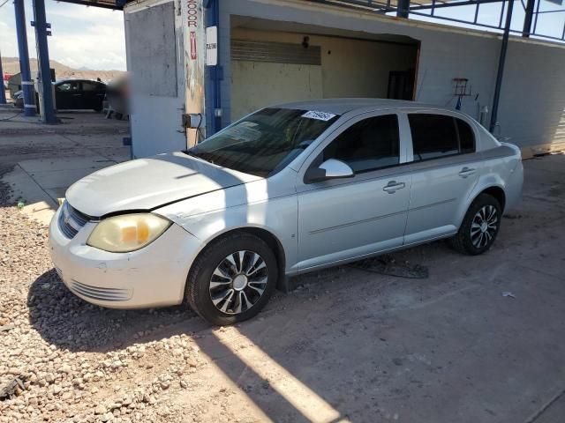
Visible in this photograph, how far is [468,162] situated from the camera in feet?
15.8

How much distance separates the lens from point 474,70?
1068 centimetres

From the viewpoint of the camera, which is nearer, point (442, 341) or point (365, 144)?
point (442, 341)

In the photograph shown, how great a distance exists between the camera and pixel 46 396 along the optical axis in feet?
9.28

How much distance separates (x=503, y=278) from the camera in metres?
4.70

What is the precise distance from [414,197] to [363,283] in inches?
36.0

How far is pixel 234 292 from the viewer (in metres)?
3.55

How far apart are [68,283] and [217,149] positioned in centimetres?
176

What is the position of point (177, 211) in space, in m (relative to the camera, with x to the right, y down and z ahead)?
(-0.71, 0.00, 3.25)

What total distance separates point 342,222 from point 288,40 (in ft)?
25.3

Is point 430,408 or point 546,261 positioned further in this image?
point 546,261

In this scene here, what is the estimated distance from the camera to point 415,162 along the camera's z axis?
443 cm

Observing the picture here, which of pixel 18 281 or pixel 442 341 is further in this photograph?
pixel 18 281

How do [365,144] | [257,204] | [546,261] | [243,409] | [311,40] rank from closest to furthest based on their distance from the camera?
[243,409] < [257,204] < [365,144] < [546,261] < [311,40]

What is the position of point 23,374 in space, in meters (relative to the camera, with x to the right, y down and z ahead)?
(-1.61, 1.01, 3.00)

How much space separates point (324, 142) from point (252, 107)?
6911mm

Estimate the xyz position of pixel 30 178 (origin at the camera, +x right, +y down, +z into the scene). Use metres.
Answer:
(-4.23, -0.56, 8.09)

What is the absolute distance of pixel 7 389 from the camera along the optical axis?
281 centimetres

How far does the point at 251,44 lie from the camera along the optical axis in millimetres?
10070

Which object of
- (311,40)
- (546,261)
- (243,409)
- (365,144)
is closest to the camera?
(243,409)

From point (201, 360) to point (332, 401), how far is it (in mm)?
916

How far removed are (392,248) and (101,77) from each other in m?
84.5

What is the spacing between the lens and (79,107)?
21891mm
